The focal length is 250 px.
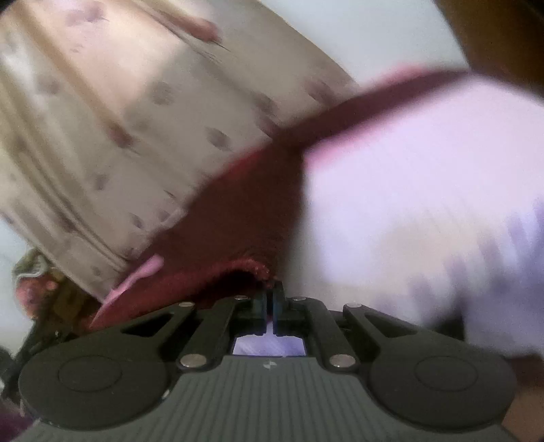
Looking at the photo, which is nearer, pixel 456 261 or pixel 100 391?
pixel 100 391

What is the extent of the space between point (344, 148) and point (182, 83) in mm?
534

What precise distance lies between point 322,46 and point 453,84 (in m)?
0.417

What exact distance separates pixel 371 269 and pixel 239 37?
0.651 metres

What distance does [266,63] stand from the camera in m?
0.576

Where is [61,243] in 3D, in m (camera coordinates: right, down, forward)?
(-1.036, 0.086, 0.949)

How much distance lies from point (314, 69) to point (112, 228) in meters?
0.963

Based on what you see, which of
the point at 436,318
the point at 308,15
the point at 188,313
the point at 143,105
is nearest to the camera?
the point at 188,313

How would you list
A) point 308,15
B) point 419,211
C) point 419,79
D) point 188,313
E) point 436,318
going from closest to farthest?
point 188,313 < point 436,318 < point 419,211 < point 419,79 < point 308,15

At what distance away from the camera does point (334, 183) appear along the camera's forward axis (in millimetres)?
325

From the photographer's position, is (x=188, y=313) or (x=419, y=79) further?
(x=419, y=79)

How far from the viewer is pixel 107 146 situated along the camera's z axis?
726 millimetres

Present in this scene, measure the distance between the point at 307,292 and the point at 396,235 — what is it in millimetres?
101

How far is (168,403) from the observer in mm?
39

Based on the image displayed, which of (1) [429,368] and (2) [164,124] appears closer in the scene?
(1) [429,368]

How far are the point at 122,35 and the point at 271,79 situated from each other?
504 millimetres

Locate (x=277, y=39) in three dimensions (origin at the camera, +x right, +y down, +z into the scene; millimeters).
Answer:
(24, -497, 540)

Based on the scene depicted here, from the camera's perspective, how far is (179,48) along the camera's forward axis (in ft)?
1.806

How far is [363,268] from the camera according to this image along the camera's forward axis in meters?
0.211

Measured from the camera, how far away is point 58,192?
2.586ft

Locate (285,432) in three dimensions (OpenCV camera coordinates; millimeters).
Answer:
(3, 37, 34)

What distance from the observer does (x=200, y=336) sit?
66mm

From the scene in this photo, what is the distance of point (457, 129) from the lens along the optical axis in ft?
0.701
